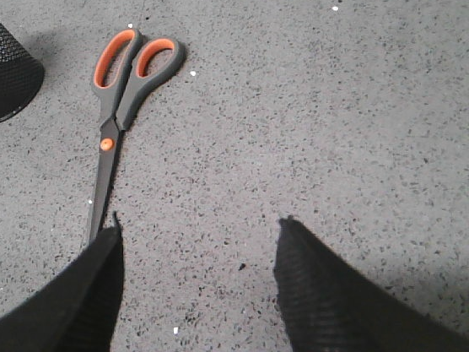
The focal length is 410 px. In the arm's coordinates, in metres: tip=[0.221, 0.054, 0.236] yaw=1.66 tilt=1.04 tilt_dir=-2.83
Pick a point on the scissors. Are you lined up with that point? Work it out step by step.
Scissors: pixel (125, 93)
Going straight down, the gripper lands at: (293, 338)
Gap right in the image ≈ -0.101 m
Gap up in the image ≈ 0.187 m
Image right, in the arm's axes = (cos(yaw), sin(yaw)) = (cos(1.66), sin(1.66)) = (-0.089, 0.996)
Image up, in the arm's axes = (-sin(yaw), cos(yaw)) = (-0.996, -0.089)
Move = gap right * image right + gap up * image up = -0.101 * (-0.089, 0.996) + 0.187 * (-0.996, -0.089) = (-0.177, -0.117) m
Target = tip + move = (0.221, 0.054) + (-0.177, -0.117) = (0.044, -0.063) m
Distance to move = sqrt((-0.177)^2 + (-0.117)^2) = 0.212 m
Lined up (within 0.02 m)? 0.212 >= 0.02, so no
